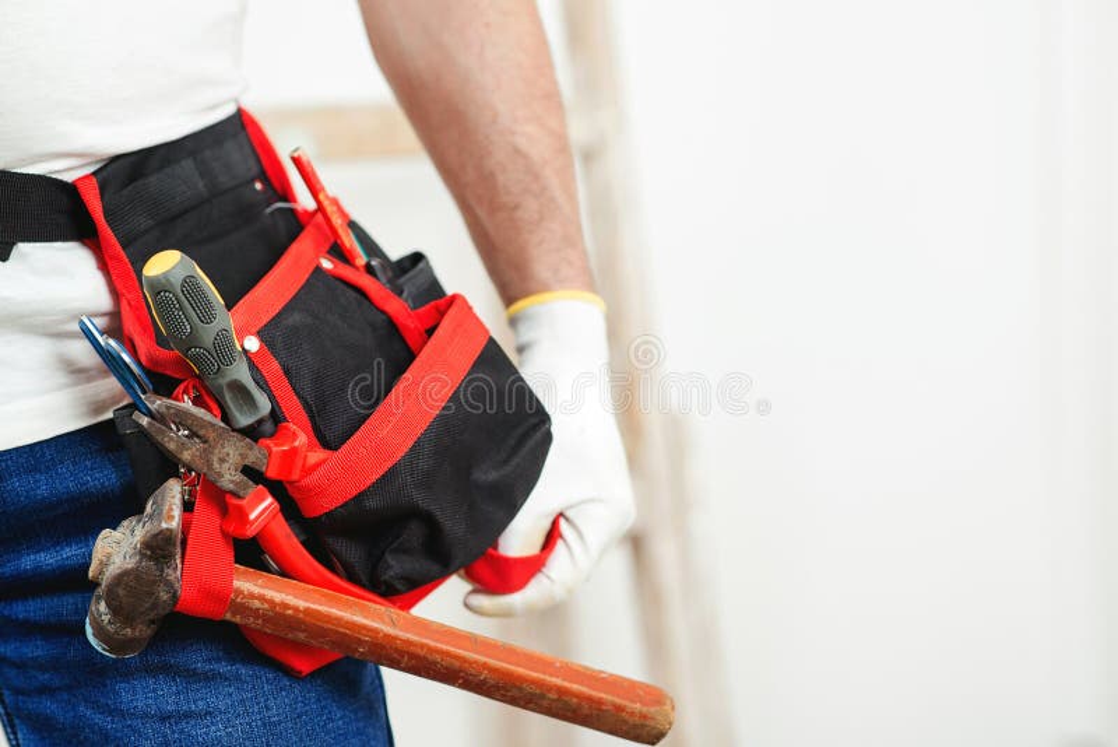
Input: Longest visible extent of the black tool pouch at pixel [336, 356] in metres? Roughly is fine.
Output: I'd guess 0.27 meters.
Input: Quick check: width of the screwdriver at pixel [206, 337] in metres? Roughly is fine.
Output: It's about 0.03 meters across.
Input: Q: distance between the white work glove at pixel [570, 456] and the black tool pouch at pixel [336, 356] in metres? Roughly is fine.
Output: Around 0.19 meters, point to point.
Input: What width must the gripper clear to close on the pliers at pixel [239, 490] in metres? Roughly is fine.
Output: My estimate is 0.06 meters.
